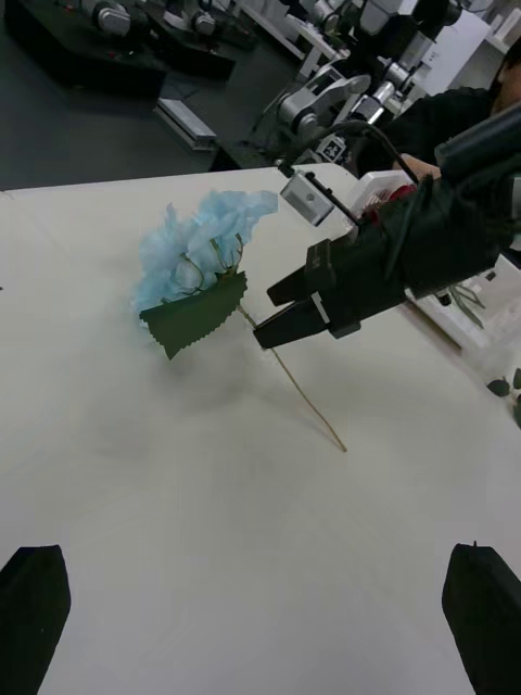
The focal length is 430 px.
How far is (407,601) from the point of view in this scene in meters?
0.364

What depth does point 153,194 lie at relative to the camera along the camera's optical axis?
57.9 cm

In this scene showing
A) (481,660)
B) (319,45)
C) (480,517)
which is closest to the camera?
(481,660)

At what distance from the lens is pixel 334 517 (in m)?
0.383

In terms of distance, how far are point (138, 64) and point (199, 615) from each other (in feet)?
9.236

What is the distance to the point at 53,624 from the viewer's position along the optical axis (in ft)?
0.318

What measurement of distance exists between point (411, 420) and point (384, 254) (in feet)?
0.915

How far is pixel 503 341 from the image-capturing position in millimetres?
687

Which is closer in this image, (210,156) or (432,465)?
(432,465)

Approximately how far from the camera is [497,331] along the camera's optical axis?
2.532 ft

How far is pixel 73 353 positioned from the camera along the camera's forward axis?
1.180 feet

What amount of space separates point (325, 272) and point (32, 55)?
2707 mm

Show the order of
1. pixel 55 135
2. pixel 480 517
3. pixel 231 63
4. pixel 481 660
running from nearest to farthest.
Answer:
pixel 481 660 → pixel 480 517 → pixel 55 135 → pixel 231 63

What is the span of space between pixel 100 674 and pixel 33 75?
2677 millimetres

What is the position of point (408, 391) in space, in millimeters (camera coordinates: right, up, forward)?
(203, -59, 574)

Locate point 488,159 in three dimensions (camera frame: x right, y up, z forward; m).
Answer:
(0.173, 0.142, 0.316)

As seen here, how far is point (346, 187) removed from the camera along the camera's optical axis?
1007mm

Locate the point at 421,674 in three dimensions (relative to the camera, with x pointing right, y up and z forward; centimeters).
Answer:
(12.7, -25.5, 32.7)

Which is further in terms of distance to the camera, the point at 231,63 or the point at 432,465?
the point at 231,63

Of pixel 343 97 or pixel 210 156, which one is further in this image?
pixel 210 156

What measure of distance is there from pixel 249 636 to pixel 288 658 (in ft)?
0.105

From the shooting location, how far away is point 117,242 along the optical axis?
1.572ft

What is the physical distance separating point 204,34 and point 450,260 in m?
3.951
